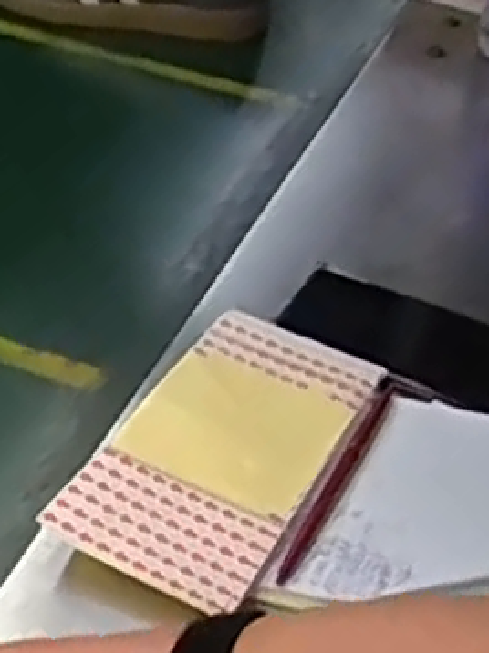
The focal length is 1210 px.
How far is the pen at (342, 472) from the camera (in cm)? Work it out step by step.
Edges: (390, 385), (278, 583)
Actual size across the line of sight: about 11.8 cm
Size in pixels = sqrt((390 - 278)^2 + (583 - 385)^2) = 227 px
Depth = focal length * actual size / size in pixels = 1210 * 11.8 / 227 = 62.9 cm
